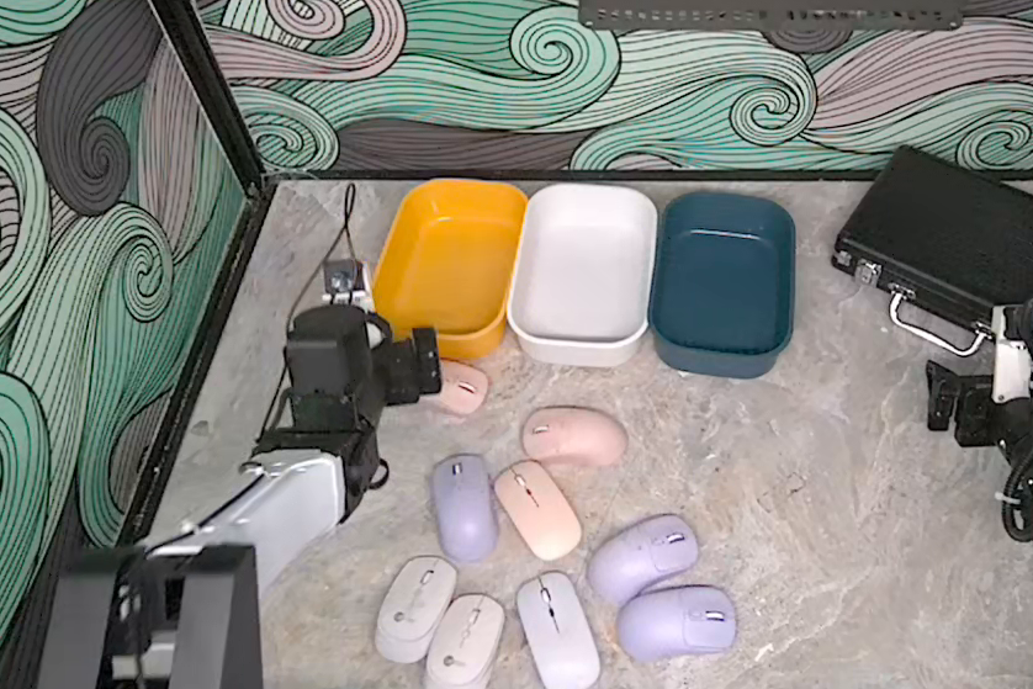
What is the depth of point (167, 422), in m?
1.052
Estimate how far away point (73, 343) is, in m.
0.896
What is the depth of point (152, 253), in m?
1.039
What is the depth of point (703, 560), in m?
0.891
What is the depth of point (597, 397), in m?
1.014
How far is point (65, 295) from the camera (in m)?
0.886
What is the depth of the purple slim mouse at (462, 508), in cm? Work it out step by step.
Edges: (462, 455), (462, 561)
Actual size ≈ 10.5 cm
Apparent size = 561 − 455 = 106 px
Focal length ≈ 900 px
Distance from the camera = focal length × actual size / apparent size = 900 × 10.5 / 106 = 89.2 cm
